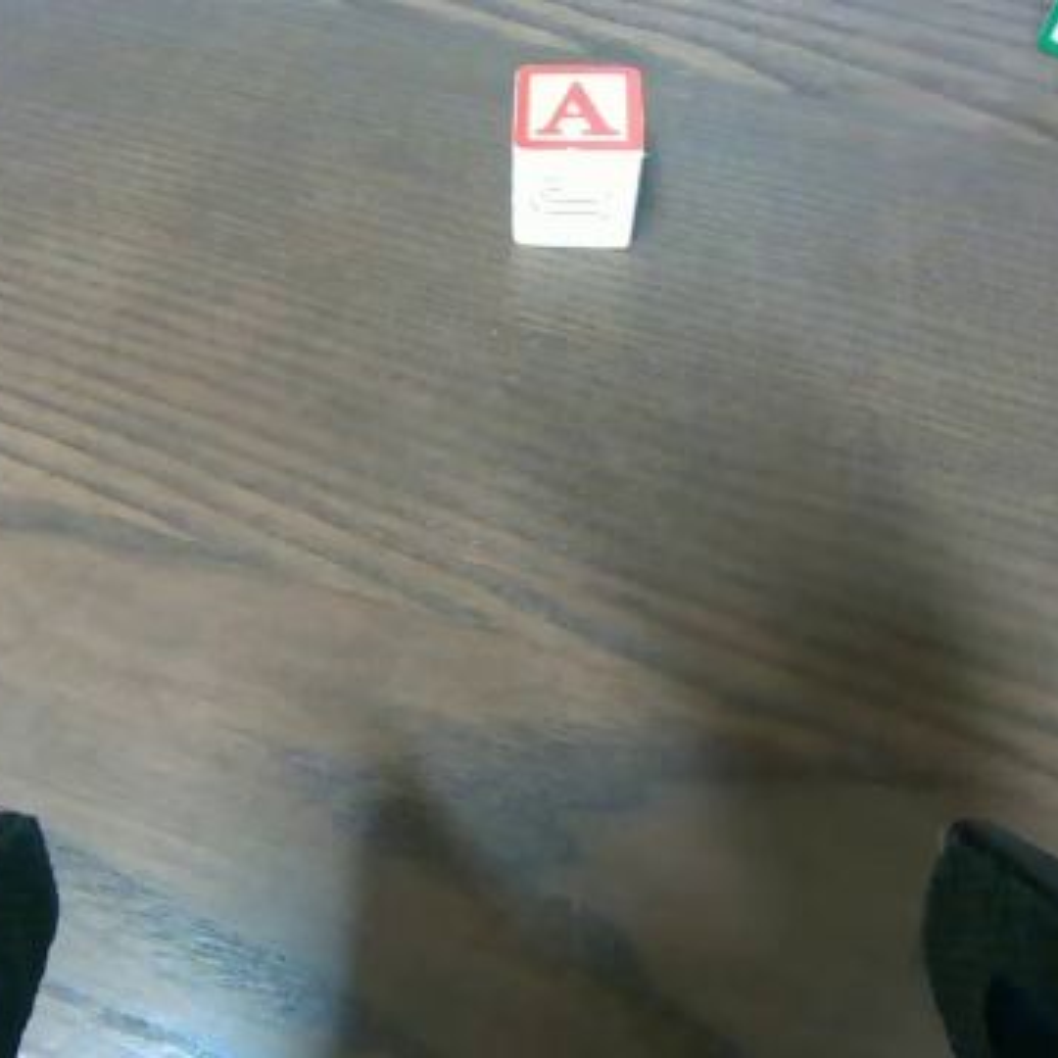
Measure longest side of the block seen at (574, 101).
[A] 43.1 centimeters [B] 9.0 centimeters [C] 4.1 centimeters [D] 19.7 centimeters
[C]
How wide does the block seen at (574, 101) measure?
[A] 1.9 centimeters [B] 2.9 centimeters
[B]
